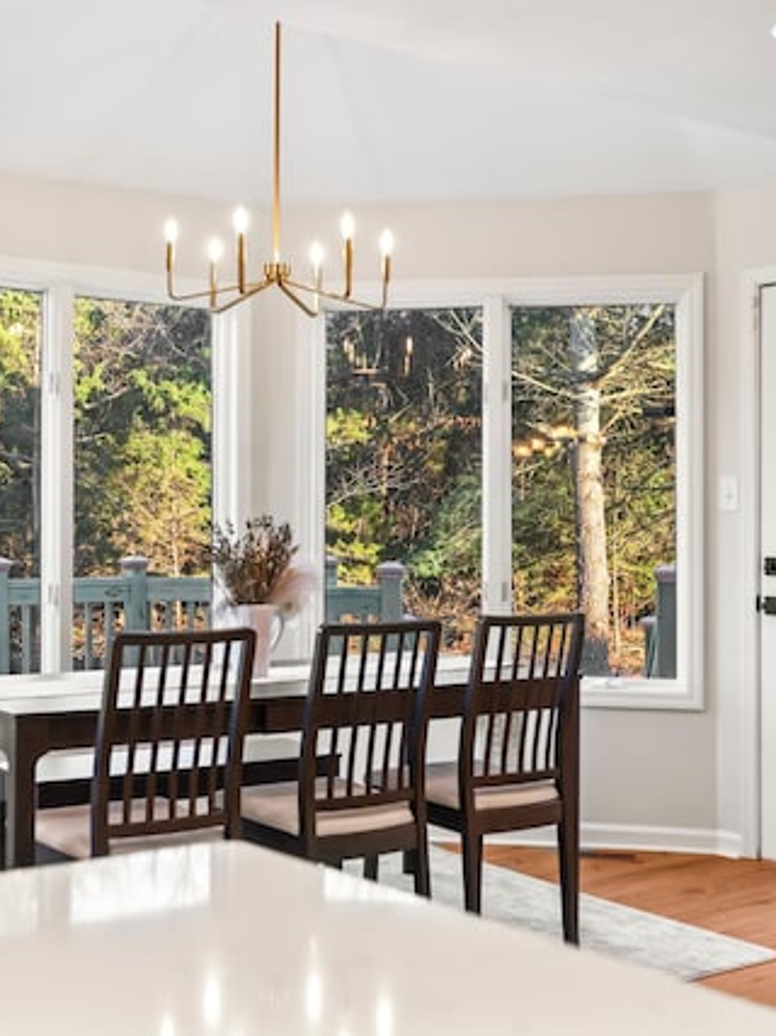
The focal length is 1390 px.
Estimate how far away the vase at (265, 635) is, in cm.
402.7
